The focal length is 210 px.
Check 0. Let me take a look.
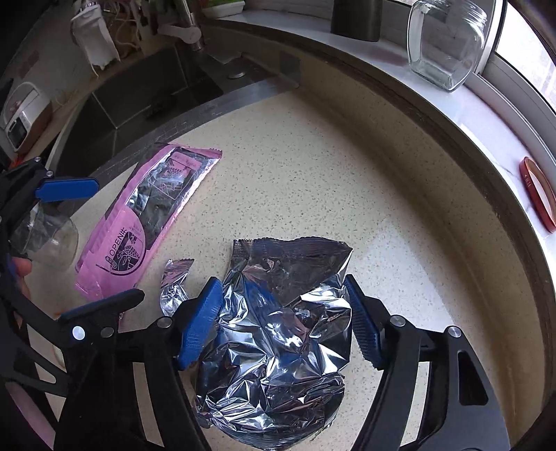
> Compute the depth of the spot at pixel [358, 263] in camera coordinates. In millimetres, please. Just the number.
124
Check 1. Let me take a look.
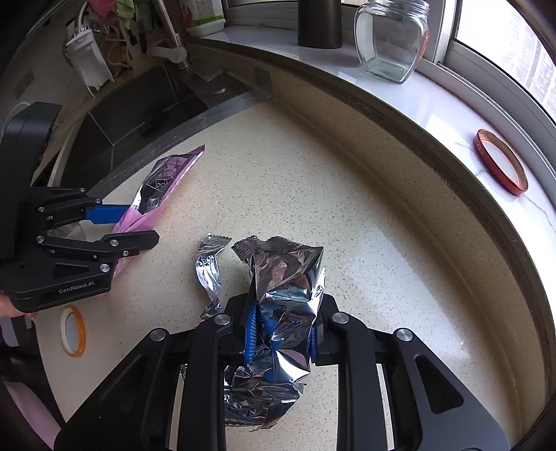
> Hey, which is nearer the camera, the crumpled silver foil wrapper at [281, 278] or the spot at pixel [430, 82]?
crumpled silver foil wrapper at [281, 278]
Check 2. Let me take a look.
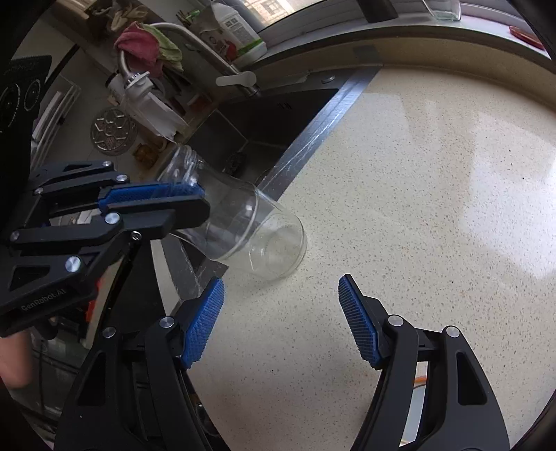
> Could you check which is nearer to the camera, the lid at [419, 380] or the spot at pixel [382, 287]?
lid at [419, 380]
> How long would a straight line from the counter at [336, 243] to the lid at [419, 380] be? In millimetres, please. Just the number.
119
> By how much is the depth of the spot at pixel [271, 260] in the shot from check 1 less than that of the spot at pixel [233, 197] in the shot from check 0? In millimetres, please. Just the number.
49
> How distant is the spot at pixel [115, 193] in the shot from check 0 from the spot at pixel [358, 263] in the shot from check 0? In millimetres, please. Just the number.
222
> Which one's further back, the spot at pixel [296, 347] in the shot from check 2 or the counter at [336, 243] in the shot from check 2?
counter at [336, 243] in the shot from check 2
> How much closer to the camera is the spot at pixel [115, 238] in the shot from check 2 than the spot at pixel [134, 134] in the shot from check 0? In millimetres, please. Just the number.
451
